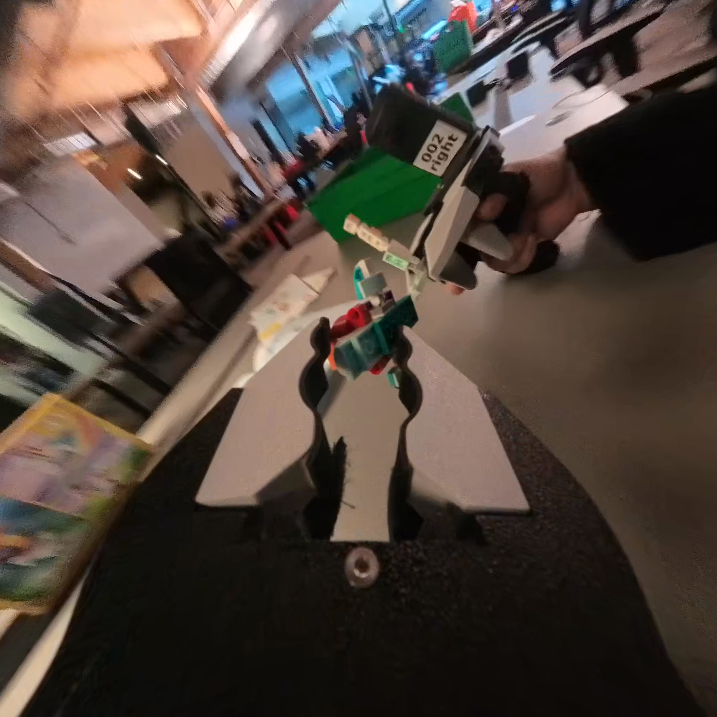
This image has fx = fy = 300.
**Question:** Find the depth of the strip at [374, 235].
**Answer:** approx. 192 mm

**Question:** How far off is the colourful lego box at [50, 520] from whoever took this picture?
**Answer:** approx. 339 mm

**Question:** For the spot at pixel [499, 289] and the spot at pixel [533, 214], which is farther from the camera?
**Answer:** the spot at pixel [499, 289]

**Question:** What depth would a depth sensor at the camera report for the spot at pixel [615, 485]?
**Answer:** approx. 142 mm

